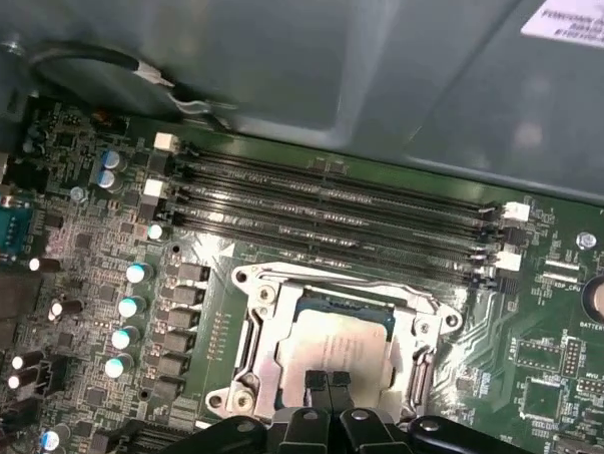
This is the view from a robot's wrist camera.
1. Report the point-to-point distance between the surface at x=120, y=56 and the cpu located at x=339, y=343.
Looks like 5.3 inches.
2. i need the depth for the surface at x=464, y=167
Approximately 6.7 inches.
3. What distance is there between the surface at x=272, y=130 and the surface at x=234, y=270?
Somewhere around 2.5 inches.
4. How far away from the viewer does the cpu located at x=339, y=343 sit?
6.5 inches from the camera.
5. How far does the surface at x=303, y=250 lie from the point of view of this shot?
Approximately 7.0 inches.
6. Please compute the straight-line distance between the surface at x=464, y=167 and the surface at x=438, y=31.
~3.8 inches
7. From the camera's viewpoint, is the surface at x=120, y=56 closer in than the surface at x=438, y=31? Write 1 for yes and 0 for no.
0
